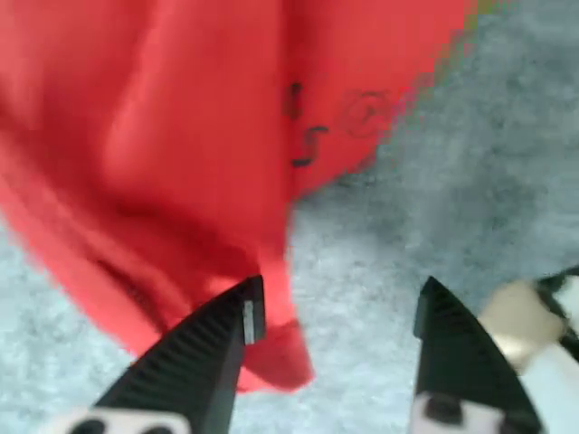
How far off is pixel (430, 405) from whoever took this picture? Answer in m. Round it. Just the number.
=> 0.08
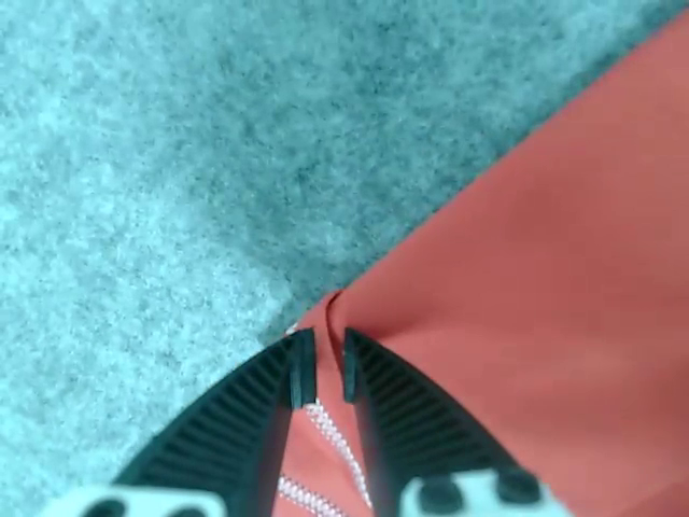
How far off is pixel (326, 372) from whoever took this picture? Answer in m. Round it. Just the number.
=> 0.13
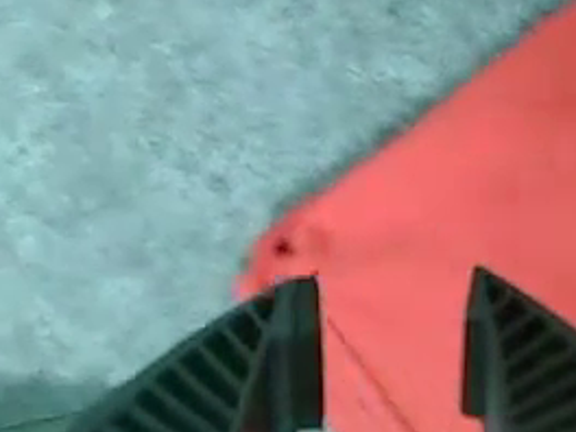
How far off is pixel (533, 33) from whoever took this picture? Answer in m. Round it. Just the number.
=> 0.26
